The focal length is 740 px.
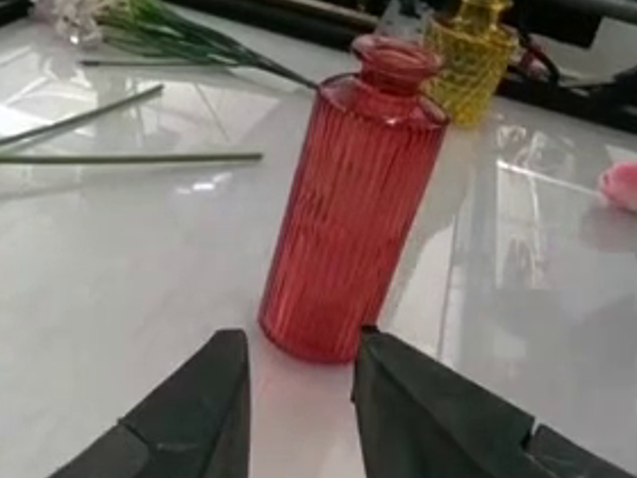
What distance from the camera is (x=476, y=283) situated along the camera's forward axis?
41.5 centimetres

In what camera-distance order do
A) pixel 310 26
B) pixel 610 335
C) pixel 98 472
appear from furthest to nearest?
pixel 310 26, pixel 610 335, pixel 98 472

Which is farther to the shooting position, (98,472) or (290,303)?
(290,303)

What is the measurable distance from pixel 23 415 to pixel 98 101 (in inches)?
11.36

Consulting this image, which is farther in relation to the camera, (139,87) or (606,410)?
(139,87)

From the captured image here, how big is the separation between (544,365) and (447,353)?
0.163ft

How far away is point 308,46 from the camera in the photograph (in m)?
0.71

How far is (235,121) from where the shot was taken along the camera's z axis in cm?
51.9

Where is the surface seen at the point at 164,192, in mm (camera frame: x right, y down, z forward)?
(-89, -27, 418)

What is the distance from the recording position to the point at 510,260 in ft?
1.47

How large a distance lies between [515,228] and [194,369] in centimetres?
41.7

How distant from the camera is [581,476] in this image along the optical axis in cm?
6.7

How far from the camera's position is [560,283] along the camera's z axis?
0.44m

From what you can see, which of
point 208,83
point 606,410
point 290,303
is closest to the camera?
point 290,303

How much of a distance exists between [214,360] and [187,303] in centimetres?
25.1

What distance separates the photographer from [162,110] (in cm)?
50.9

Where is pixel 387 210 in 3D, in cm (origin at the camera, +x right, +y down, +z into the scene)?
(2.6, -1.1, 29.1)

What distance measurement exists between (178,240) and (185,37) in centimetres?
27.7

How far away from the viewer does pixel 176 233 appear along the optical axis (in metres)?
0.38

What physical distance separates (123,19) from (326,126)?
0.38 m

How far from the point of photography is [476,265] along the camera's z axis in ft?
1.42

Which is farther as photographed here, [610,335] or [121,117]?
[121,117]

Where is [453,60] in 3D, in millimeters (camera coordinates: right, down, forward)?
(104, -140, 588)
